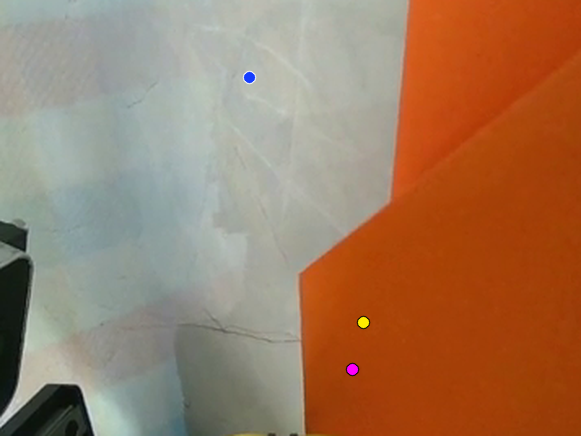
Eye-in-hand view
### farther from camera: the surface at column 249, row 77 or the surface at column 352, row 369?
The surface at column 249, row 77.

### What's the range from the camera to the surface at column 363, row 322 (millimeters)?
Roughly 76mm.

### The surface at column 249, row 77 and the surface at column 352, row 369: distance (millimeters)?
Roughly 53mm.

